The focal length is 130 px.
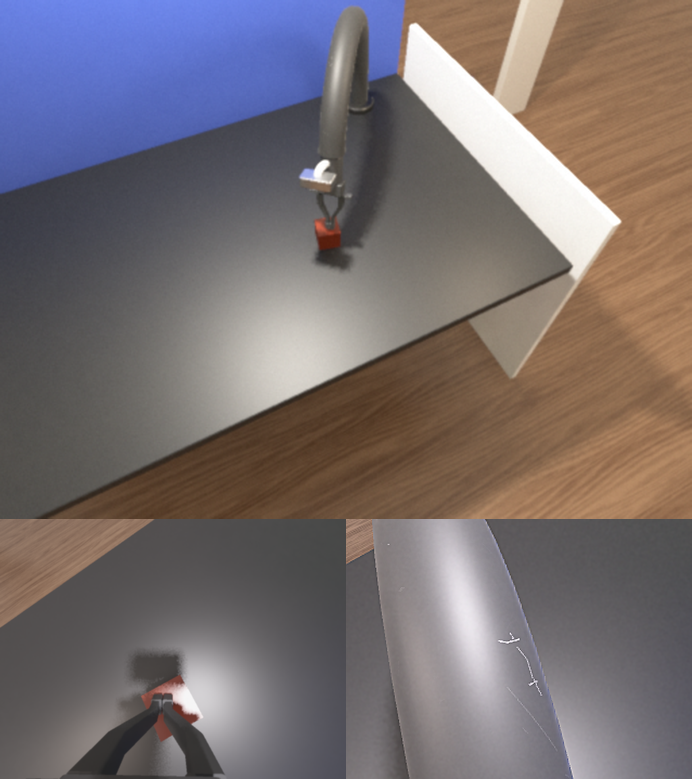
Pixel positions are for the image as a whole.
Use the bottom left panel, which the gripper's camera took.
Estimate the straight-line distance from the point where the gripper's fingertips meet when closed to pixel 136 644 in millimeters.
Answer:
114

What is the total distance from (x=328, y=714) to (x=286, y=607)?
16.8cm

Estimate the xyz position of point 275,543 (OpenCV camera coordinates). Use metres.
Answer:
(0.205, -0.211, 0.255)

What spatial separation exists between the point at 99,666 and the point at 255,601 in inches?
11.43

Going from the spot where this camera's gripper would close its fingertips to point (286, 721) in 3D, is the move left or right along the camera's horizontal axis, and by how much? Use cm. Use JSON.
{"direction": "right", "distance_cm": 16.8}

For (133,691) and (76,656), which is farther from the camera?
(76,656)

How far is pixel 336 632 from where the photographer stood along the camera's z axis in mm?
203

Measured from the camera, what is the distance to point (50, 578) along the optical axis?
114.0 centimetres

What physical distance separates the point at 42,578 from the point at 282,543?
170.6 centimetres

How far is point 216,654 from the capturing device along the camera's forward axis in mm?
205

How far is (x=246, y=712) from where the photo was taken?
18.1cm

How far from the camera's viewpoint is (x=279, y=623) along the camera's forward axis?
0.212m

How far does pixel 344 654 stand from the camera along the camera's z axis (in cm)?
19.4

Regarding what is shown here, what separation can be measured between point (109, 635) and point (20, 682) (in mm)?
162

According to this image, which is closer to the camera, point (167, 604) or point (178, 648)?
point (178, 648)

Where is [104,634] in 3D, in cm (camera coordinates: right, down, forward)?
(-12.0, -2.4, 22.5)

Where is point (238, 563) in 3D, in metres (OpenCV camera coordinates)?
(0.127, -0.167, 0.248)

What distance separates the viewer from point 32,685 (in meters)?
0.209

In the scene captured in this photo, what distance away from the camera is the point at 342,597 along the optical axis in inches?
8.57

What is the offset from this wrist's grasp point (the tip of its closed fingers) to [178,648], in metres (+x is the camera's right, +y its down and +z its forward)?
(0.019, -0.057, 0.073)

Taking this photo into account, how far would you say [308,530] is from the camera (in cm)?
25.9

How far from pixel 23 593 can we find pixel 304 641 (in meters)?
1.831

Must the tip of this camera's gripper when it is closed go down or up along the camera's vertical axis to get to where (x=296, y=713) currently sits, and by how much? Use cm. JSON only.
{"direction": "down", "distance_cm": 3.4}

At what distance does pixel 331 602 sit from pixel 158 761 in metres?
0.371

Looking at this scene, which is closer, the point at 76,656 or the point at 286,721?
the point at 286,721
